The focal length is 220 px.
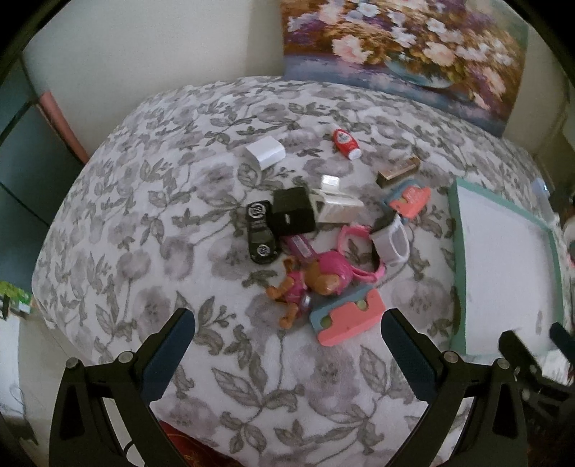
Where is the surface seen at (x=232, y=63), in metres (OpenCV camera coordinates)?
(-0.153, -0.517, 0.449)

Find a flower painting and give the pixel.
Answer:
(403, 47)

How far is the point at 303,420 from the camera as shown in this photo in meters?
0.165

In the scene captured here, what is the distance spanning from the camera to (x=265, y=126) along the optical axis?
33.9 cm

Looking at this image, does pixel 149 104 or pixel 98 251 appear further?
pixel 149 104

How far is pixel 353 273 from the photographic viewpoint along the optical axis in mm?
211

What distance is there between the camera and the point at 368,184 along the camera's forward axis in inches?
10.68

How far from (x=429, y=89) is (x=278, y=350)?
23.15 inches

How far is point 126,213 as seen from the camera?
28.9 centimetres

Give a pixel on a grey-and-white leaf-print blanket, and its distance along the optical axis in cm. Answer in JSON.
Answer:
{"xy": [151, 223], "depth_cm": 27.5}

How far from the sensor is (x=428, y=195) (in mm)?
237

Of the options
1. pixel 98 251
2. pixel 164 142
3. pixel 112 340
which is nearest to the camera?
pixel 112 340

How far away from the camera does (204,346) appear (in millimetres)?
204

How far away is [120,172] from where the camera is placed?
0.341 metres

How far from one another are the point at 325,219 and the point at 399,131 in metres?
0.251

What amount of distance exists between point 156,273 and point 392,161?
14.28 inches

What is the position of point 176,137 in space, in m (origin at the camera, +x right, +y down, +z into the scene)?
(-0.218, -0.217, 0.359)

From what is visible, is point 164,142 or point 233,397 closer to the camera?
point 233,397

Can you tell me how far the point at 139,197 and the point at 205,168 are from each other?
0.127 metres
